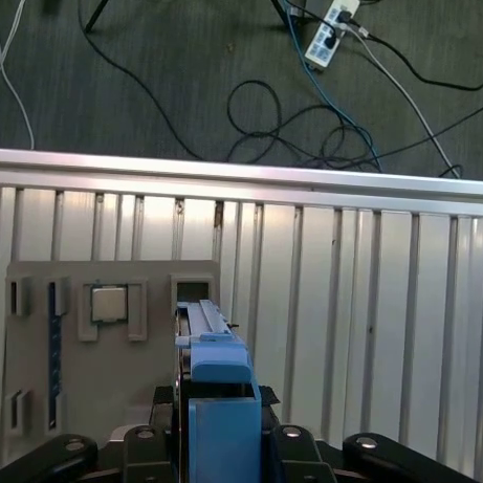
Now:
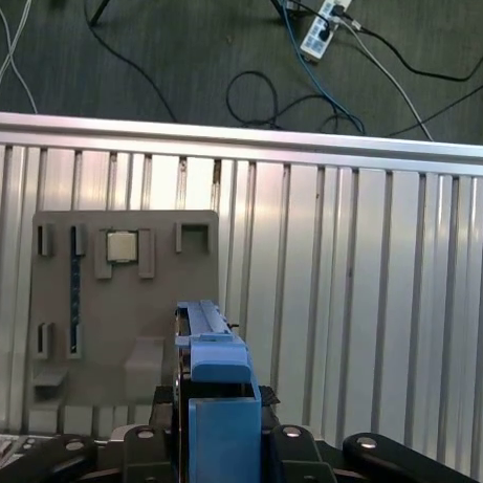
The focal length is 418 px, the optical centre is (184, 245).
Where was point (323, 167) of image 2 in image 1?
[340, 209]
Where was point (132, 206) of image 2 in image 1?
[121, 256]
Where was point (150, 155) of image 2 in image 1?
[142, 196]
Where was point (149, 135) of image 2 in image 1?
[140, 173]
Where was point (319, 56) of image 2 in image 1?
[324, 64]
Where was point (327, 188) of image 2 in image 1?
[344, 231]
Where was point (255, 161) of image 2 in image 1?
[262, 203]
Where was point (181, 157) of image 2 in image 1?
[178, 198]
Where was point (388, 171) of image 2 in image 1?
[412, 213]
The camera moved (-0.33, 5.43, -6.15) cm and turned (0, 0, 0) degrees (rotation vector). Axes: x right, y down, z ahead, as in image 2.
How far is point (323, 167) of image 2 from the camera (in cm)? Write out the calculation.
In image 1: (340, 209)
Lens distortion: small
Without the rotation = (340, 209) rotated by (0, 0, 0) degrees = (340, 209)
Parallax in y = 209 - 167 = 42 px
Pixels from centre = 209 - 245 = -36 px
Depth = (focal length * move down - pixels from centre * move ahead) / parallax = (418 * 5.43 - (-36) * (-6.15)) / 42 = (2269.74 - 221.4) / 42 = 2048.34 / 42 = 48.8 cm
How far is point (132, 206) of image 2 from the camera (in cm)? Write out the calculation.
In image 1: (121, 256)
Lens distortion: small
Without the rotation = (121, 256) rotated by (0, 0, 0) degrees = (121, 256)
Parallax in y = 256 - 206 = 50 px
Pixels from centre = 256 - 245 = 11 px
Depth = (focal length * move down - pixels from centre * move ahead) / parallax = (418 * 5.43 - 11 * (-6.15)) / 50 = (2269.74 - (-67.65)) / 50 = 2337.39 / 50 = 46.7 cm
